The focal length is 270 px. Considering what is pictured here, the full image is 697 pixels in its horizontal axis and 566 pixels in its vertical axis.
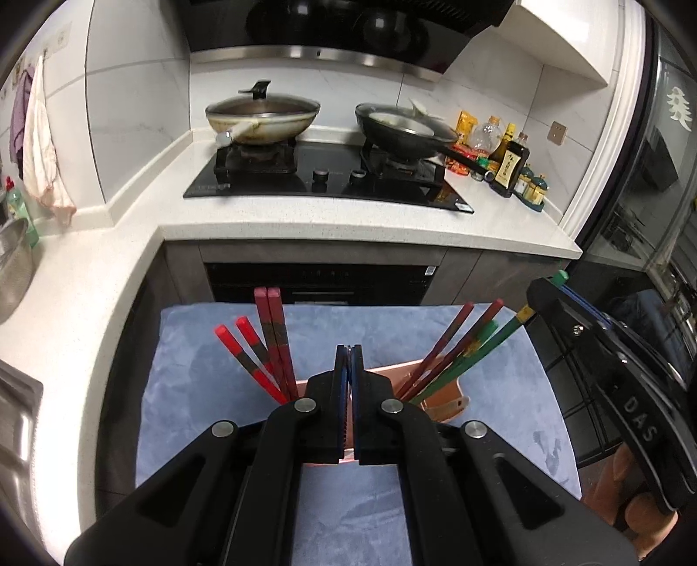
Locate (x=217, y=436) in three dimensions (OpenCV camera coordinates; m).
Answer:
(-0.039, 0.046, 0.063)

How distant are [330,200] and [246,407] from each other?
464mm

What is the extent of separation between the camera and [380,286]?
2.352 feet

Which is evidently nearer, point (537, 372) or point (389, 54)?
point (537, 372)

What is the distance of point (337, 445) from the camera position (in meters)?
0.07

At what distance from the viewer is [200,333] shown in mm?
367

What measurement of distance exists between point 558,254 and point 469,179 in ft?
1.46

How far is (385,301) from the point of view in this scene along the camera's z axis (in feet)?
2.52

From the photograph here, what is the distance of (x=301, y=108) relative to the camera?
1.971ft

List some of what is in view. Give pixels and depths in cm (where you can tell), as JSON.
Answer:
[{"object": "black pan", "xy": [403, 130], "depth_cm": 59.5}, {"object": "black hob", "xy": [326, 178], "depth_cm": 61.2}, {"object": "lidded wok", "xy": [261, 115], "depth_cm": 51.1}, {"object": "blue cloth", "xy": [209, 418]}]

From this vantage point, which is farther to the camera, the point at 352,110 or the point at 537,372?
the point at 352,110

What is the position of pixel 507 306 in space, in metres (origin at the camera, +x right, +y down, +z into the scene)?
(0.612, 0.093, 0.908)

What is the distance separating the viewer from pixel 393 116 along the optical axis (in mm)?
758

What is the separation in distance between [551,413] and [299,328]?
48.8cm

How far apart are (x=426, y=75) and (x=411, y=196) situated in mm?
540

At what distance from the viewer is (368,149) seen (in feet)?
2.65

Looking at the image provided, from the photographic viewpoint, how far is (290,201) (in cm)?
56.2

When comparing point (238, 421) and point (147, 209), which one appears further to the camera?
point (147, 209)
